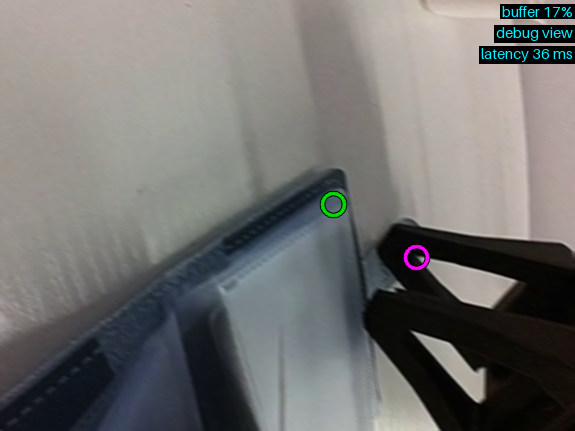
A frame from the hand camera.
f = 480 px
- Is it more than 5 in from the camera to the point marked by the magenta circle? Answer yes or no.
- yes
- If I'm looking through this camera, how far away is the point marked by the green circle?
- 5.8 in
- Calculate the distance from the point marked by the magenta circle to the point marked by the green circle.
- 2.3 in
